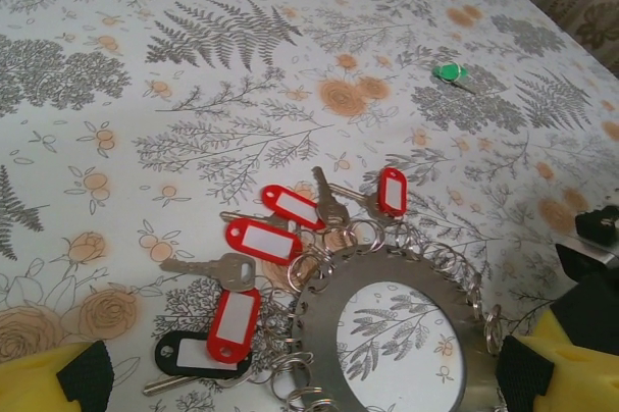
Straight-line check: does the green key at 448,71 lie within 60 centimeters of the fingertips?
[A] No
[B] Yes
B
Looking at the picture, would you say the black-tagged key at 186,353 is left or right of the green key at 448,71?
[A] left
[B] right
A
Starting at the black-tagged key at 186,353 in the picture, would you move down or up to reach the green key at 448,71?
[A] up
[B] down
A
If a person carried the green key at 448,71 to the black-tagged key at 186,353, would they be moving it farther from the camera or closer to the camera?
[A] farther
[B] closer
B
